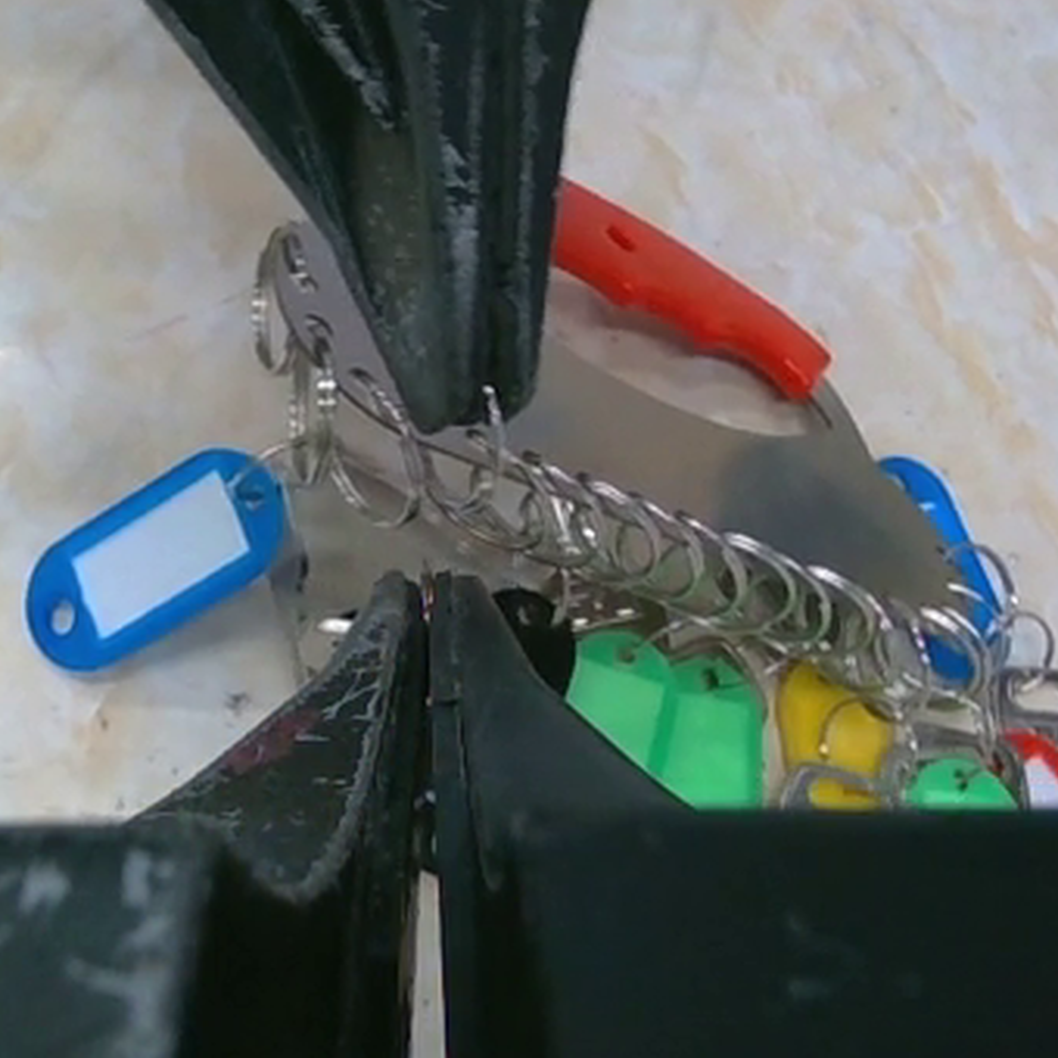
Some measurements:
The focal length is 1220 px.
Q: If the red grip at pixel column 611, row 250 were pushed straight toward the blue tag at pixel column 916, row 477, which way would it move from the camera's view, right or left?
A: right
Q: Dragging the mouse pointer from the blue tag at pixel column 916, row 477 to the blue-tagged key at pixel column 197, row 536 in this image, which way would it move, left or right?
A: left
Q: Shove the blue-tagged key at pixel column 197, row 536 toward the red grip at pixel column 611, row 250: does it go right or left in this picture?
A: right
